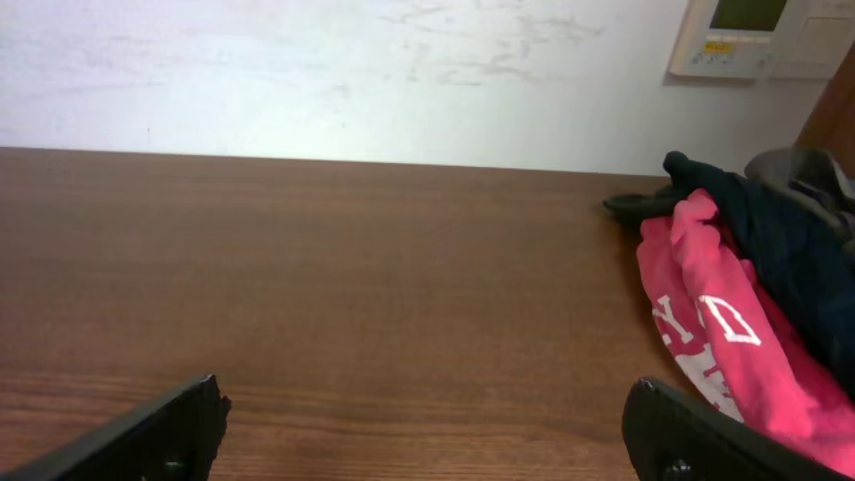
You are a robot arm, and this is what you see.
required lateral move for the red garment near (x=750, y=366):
right
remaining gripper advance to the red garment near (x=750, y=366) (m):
0.138
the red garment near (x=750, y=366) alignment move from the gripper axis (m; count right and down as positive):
(0.200, 0.110)
